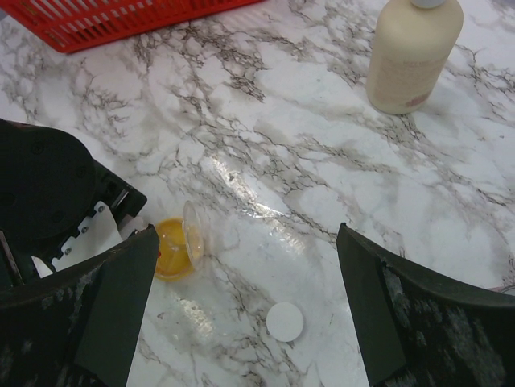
Q: how far are the fingertips from the beige bottle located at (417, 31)? Tell me briefly.
10.4 inches.
